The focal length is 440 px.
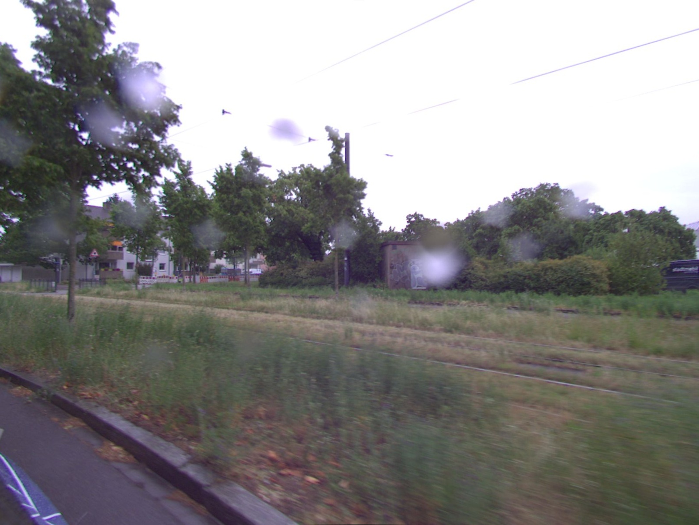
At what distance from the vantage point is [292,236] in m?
37.3

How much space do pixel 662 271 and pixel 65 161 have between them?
23.8 metres

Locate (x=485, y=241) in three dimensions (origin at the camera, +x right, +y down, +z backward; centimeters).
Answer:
(1266, -188, -4022)

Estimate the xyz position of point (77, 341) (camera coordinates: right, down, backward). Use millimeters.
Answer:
(-4468, 1273, -7322)

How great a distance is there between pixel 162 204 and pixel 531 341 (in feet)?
71.5

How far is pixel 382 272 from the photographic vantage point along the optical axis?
103 feet

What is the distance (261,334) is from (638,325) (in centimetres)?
916

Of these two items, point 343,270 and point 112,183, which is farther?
point 343,270

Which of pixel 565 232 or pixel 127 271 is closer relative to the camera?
pixel 565 232

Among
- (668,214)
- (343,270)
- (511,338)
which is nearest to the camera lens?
(511,338)

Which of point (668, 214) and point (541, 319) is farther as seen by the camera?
point (668, 214)

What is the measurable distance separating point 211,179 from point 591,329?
56.9 ft

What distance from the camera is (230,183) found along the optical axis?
827 inches

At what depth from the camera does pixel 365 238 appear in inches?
1163

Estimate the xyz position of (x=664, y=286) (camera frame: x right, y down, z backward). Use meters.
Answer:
(15.32, 1.14, -20.78)

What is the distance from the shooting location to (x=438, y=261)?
2689 centimetres

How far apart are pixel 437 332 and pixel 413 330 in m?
0.66

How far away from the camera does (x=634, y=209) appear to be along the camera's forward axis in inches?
1790

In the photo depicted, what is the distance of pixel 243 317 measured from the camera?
1580cm

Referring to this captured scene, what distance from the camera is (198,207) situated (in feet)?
81.1

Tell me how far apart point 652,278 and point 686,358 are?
16.1 metres

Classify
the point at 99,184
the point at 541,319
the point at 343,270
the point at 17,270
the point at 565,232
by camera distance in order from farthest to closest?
the point at 17,270, the point at 343,270, the point at 565,232, the point at 541,319, the point at 99,184

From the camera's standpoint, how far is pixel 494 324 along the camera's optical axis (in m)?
11.4
